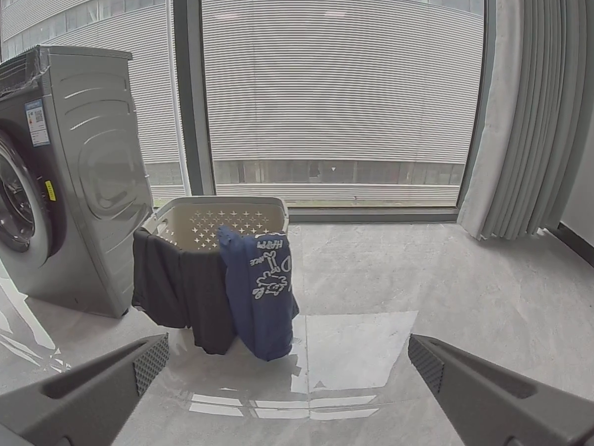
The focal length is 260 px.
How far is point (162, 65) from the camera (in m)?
1.085
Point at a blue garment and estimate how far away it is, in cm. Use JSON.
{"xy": [263, 304], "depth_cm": 57.0}
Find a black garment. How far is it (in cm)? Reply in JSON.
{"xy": [177, 286], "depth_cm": 59.5}
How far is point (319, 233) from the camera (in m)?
1.264
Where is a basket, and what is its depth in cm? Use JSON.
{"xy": [190, 222], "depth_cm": 82.9}
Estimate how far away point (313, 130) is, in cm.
124.3
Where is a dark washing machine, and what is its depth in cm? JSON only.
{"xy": [71, 103], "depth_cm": 52.1}
